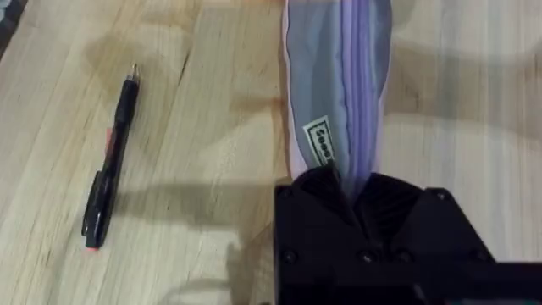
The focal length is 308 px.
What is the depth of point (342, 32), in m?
0.183
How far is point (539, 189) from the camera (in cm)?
28.2
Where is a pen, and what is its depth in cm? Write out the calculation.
Location: (111, 157)
Endpoints: (89, 247), (135, 64)
Size in pixels = √((135 - 89)² + (247 - 64)²) = 189 px
Physical size ≈ 14.6 cm
Depth = focal length × physical size / size in pixels = 308 × 14.6 / 189 = 23.8 cm
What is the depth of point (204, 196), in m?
0.240
